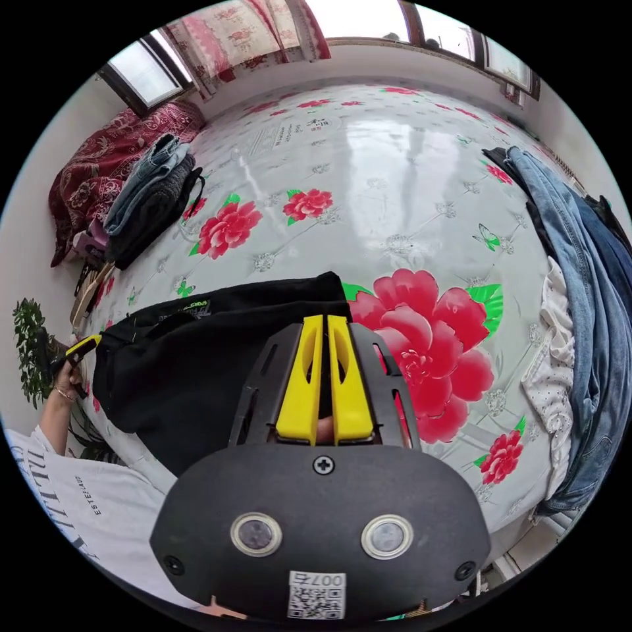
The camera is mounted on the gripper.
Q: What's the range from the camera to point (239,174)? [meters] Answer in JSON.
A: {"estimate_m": 0.338}
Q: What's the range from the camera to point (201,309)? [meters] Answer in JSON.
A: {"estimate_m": 0.240}
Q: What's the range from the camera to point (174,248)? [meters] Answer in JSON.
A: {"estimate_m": 0.318}
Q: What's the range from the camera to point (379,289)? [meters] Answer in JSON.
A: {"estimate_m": 0.202}
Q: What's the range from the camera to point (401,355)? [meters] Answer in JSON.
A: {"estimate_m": 0.180}
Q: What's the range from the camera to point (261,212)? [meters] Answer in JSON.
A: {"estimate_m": 0.277}
